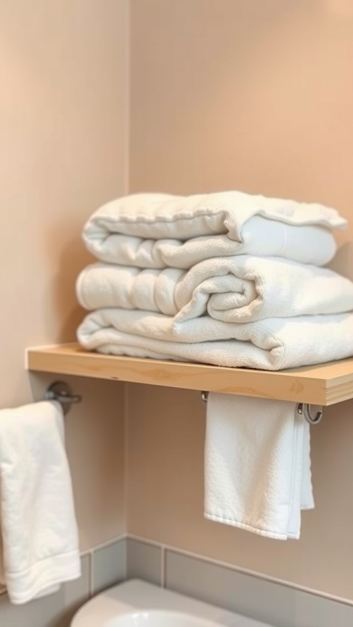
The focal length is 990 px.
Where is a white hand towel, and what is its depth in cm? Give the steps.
Location: (256, 465)
Edges: (242, 397), (271, 537)
Apparent size = sqrt((271 - 242)**2 + (537 - 397)**2) = 143 px
Actual size ~ 19.7 cm
Depth = focal length * actual size / apparent size = 990 * 19.7 / 143 = 136.4 cm
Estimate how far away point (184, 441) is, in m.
1.661
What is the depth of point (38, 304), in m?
1.570
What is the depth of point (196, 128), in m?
1.639
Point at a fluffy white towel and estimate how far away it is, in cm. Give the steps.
Location: (209, 229)
Edges: (84, 231), (345, 225)
Apparent size = sqrt((345 - 84)**2 + (231 - 225)**2) = 261 px
Actual size ~ 36.5 cm
Depth = focal length * actual size / apparent size = 990 * 36.5 / 261 = 138.4 cm
